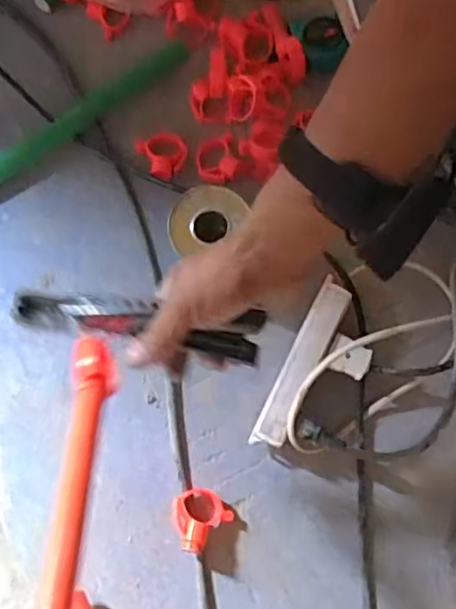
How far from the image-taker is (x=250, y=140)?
65.1cm

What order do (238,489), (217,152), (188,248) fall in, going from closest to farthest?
(188,248)
(238,489)
(217,152)

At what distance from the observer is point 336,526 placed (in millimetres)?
625

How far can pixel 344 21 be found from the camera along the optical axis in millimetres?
431

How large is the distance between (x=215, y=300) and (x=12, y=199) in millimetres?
393

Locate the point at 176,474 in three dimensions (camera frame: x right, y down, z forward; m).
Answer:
(-0.053, 0.175, 0.629)

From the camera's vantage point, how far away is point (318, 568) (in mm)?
619

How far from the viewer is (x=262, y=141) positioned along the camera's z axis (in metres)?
0.66

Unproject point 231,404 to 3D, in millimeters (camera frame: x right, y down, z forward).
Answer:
(4, 105, 638)

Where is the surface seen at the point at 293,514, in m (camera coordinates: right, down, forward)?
(0.067, 0.213, 0.627)

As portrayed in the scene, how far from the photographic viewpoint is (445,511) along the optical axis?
0.62 meters

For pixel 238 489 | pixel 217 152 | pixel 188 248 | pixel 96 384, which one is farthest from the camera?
pixel 217 152

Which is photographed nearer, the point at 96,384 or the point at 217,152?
the point at 96,384

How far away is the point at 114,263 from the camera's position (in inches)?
26.92

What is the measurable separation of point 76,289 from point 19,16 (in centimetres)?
35.9

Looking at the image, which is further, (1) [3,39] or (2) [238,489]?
(1) [3,39]

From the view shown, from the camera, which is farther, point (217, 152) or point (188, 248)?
point (217, 152)

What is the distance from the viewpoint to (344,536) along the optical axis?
24.52 inches

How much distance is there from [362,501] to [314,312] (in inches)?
7.92

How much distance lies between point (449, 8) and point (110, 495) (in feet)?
1.75

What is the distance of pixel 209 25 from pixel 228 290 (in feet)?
1.51

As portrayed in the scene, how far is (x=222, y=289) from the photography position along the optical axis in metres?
0.38

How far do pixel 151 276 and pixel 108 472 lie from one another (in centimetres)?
21.7
